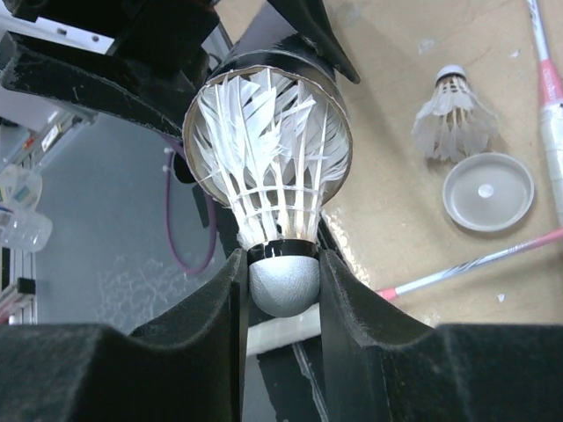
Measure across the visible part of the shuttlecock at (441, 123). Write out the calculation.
Physical span ≈ 5.8 cm
Edge pixels: (416, 142), (477, 99)
Apparent span = √((477 − 416)² + (142 − 99)²) = 75 px
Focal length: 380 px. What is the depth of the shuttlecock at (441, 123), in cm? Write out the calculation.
Depth = focal length × physical span / apparent span = 380 × 5.8 / 75 = 29.4 cm
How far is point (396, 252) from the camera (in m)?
0.342
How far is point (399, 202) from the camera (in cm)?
35.2
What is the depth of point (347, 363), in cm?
6.8
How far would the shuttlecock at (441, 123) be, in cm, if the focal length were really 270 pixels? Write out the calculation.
Depth = focal length × physical span / apparent span = 270 × 5.8 / 75 = 20.9 cm
